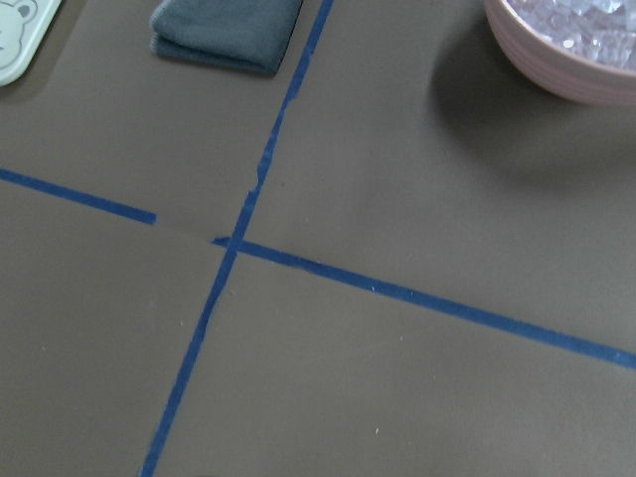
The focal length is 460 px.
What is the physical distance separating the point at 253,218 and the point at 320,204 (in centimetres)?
5.3

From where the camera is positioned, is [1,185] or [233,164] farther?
[1,185]

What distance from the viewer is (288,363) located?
12.94 inches

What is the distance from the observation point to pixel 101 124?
40.3 centimetres

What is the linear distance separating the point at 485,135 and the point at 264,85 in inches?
7.23

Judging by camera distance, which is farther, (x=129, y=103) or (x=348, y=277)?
(x=129, y=103)

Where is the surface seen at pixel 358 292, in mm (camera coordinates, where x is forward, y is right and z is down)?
(334, 28, 40)

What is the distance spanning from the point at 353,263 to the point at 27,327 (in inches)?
10.42

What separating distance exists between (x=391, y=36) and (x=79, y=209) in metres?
0.30

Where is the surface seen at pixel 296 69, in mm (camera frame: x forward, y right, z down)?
(388, -19, -142)

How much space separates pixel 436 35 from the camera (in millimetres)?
376

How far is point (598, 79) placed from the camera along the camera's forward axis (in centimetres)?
26.5

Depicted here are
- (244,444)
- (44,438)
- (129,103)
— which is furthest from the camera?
(129,103)

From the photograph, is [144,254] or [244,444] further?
[144,254]

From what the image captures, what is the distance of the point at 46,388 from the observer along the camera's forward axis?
1.151 ft

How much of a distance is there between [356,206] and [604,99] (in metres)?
0.18

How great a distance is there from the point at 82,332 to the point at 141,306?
51mm

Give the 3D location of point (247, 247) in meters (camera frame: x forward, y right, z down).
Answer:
(0.355, -0.055, 0.008)

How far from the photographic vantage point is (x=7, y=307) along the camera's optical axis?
0.37m

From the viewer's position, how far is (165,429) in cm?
33.0

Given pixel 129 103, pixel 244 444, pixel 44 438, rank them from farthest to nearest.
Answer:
pixel 129 103 > pixel 44 438 > pixel 244 444

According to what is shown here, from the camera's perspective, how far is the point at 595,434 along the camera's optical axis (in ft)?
0.95

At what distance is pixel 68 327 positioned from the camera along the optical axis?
36.0 cm
